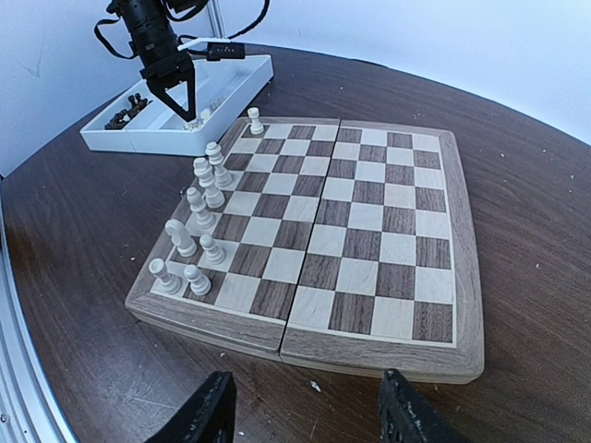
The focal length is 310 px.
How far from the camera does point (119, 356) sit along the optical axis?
22.5 cm

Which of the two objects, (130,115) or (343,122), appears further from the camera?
(130,115)

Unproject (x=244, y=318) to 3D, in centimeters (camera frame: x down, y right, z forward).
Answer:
(7.3, -4.1, 21.8)

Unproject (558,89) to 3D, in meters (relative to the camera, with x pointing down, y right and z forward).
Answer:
(-0.217, 0.433, 0.370)

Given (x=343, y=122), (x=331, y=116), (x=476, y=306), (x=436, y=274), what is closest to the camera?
(x=476, y=306)

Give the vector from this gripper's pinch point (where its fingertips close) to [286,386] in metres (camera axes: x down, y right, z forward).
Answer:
(0.067, -0.011, 0.113)

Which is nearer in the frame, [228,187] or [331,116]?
[228,187]

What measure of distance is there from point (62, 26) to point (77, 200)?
47.4 centimetres

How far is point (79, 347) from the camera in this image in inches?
9.07

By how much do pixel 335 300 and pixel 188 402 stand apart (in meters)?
0.162

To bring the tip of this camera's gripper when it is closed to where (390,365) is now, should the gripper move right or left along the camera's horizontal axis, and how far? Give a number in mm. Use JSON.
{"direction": "right", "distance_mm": 57}

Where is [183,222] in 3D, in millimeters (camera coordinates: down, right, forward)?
(4, -113, 290)

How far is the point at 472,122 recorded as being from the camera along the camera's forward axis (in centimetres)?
40.4

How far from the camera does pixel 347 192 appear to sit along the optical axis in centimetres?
29.3

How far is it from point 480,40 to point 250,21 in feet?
1.908

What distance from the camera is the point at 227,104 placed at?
0.422m

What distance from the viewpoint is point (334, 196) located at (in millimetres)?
291

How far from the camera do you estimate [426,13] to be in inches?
17.71

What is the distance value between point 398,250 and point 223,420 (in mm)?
197

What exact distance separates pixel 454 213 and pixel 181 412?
0.268m

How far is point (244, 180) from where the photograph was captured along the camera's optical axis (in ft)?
1.051

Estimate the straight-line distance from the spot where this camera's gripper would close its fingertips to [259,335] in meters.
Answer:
0.123

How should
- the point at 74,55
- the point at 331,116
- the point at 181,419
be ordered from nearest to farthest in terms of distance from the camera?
the point at 181,419 → the point at 331,116 → the point at 74,55

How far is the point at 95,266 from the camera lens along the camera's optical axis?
29.4 centimetres

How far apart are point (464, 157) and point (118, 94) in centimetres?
76.7

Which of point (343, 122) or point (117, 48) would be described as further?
point (117, 48)

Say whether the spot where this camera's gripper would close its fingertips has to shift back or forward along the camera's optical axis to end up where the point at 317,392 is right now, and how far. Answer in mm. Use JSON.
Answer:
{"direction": "forward", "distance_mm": 108}
